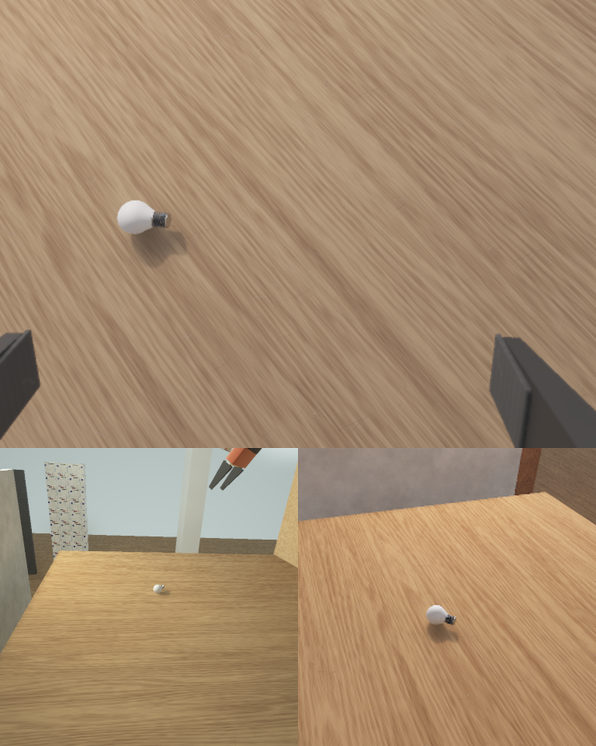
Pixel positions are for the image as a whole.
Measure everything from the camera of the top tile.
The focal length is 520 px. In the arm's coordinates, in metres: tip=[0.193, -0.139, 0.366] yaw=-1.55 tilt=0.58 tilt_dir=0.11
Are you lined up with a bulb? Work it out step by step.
Bulb: pixel (141, 217)
Spot straight below the gripper: (326, 326)
Gap right in the picture ≈ -0.140 m
Gap up in the picture ≈ 0.077 m
Picture right, in the arm's axes = (cos(yaw), sin(yaw)) = (cos(-1.55), sin(-1.55)) = (0.021, -1.000)
Picture up, in the arm's axes = (-sin(yaw), cos(yaw)) = (1.000, 0.021)
Move = gap right · picture right + gap up · picture up = -0.140 · (0.021, -1.000) + 0.077 · (1.000, 0.021) = (0.074, 0.142) m
New position = tip + move = (0.193, -0.139) + (0.074, 0.142) = (0.267, 0.003) m
Distance to move = √(0.074² + 0.142²) = 0.160 m
Lined up (within 0.02 m)? 0.160 ≥ 0.02, so no
